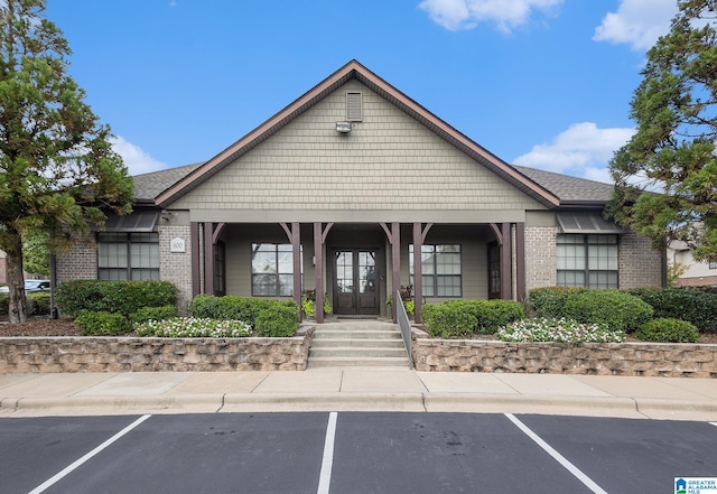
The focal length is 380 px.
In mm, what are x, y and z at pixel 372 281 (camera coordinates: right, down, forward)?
(471, 1169, 12789)

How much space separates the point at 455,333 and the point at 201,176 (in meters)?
7.81

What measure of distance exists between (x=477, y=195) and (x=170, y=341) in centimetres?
863

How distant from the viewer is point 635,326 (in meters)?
8.73

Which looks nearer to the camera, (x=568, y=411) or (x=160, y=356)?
(x=568, y=411)

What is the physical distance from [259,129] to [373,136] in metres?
3.15

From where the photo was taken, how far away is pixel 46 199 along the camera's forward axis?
26.9 ft

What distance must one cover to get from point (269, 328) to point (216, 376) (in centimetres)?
138

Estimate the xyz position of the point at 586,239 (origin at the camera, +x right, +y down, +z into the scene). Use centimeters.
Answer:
(683, -24, 1139)

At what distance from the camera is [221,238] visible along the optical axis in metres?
12.1

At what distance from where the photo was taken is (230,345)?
7812 millimetres

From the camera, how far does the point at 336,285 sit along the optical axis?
12727 millimetres

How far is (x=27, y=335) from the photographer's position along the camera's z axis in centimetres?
837

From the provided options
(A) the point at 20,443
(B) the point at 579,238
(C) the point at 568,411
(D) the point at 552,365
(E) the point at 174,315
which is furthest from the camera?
(B) the point at 579,238

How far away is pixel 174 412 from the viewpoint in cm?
585

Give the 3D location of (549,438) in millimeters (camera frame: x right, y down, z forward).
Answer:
(2489, 2496, 4953)

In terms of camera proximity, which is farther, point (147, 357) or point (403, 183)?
point (403, 183)

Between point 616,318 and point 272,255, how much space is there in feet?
31.3

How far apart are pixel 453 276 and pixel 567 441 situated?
7.84m

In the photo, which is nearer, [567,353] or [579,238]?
[567,353]

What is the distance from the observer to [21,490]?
3881 mm

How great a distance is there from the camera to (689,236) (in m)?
9.34

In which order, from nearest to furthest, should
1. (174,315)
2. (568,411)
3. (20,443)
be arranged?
(20,443) → (568,411) → (174,315)
